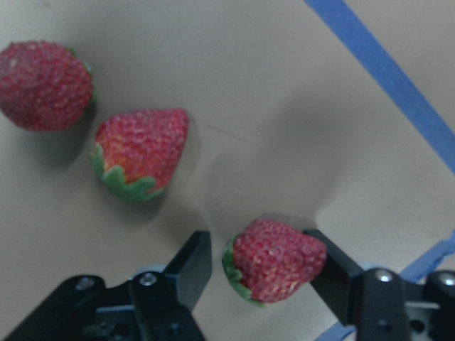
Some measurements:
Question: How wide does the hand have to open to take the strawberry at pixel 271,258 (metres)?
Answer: Roughly 0.032 m.

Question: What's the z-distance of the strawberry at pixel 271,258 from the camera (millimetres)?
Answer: I'd estimate 117 mm.

